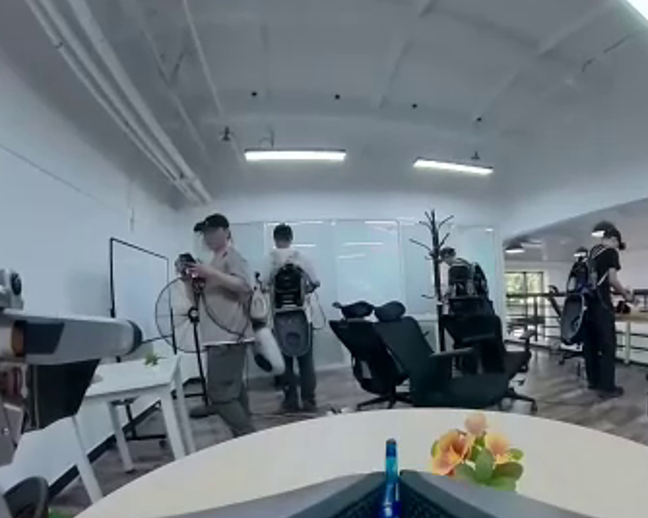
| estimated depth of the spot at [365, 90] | 370 centimetres |
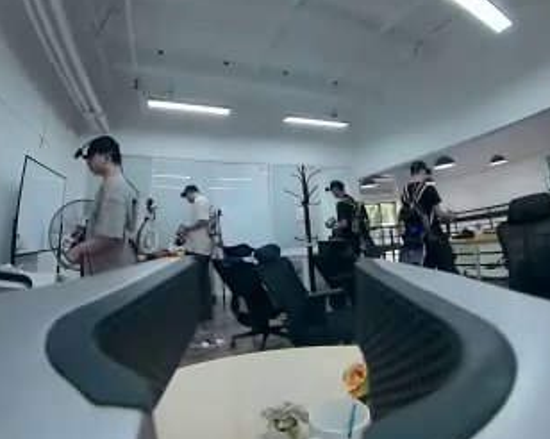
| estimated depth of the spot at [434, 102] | 389 centimetres |
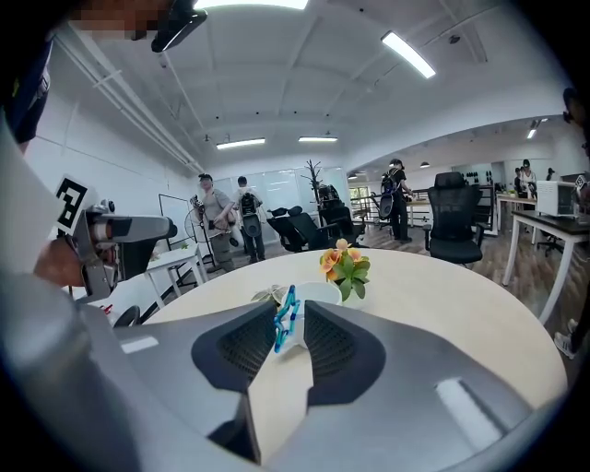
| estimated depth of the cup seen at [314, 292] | 25 centimetres |
